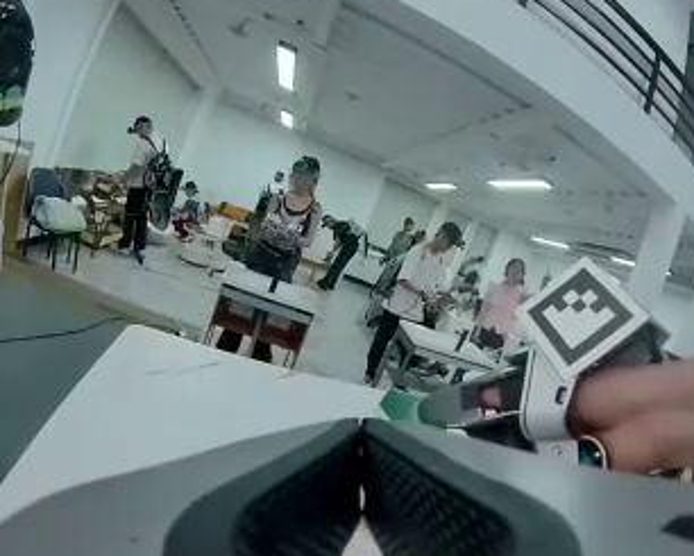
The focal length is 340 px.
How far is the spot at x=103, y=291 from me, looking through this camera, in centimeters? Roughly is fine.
I'd estimate 259 centimeters.
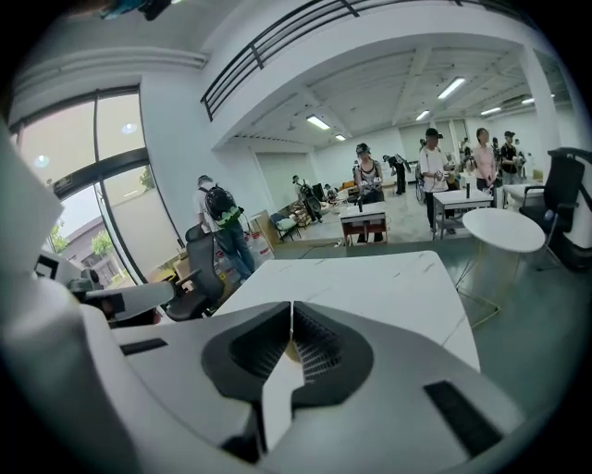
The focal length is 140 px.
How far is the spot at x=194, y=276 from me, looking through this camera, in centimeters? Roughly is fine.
I'd estimate 99 centimeters.
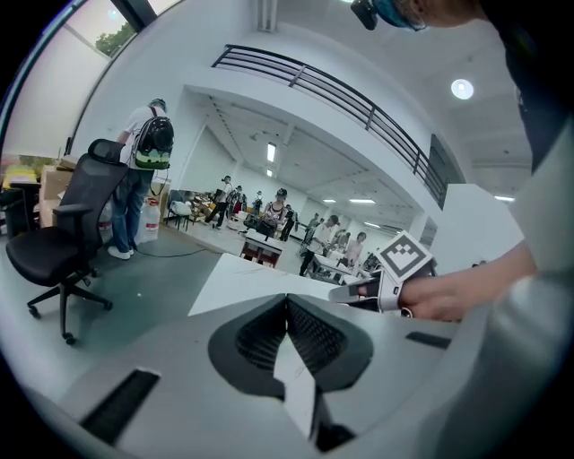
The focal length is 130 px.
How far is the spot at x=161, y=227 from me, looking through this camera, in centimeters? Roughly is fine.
I'd estimate 211 centimeters.
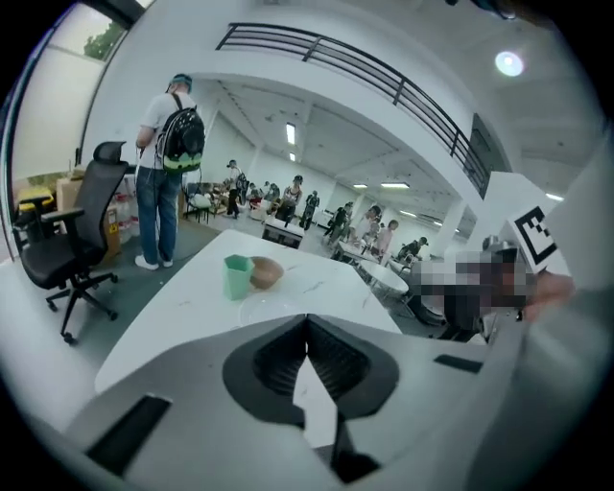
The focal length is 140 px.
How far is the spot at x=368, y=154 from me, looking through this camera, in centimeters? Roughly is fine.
I'd estimate 312 centimeters.
